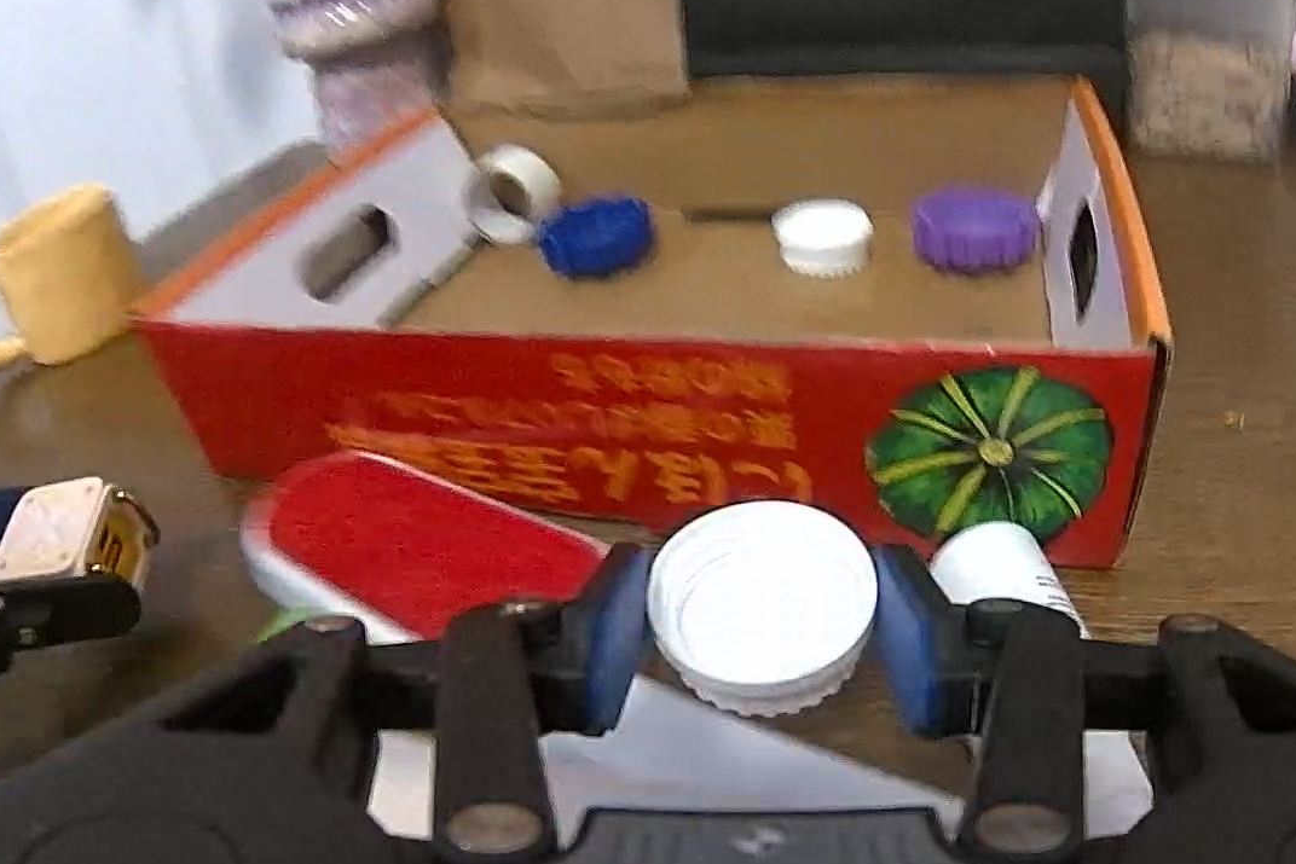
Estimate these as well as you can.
Query: Give the depth of the white bottle cap at (763,590) relative to the camera. Reply in plain English.
Result: In camera coordinates, the white bottle cap at (763,590) has a depth of 5.3 inches.
Query: Does a 1 inch opening suffice to grasp the purple cap at (965,225) across its width?
Result: no
Query: I'm wondering how far the yellow mug at (65,273) is from the purple cap at (965,225). Reply in plain English.
Result: The actual distance between the purple cap at (965,225) and the yellow mug at (65,273) is close to 18.9 inches.
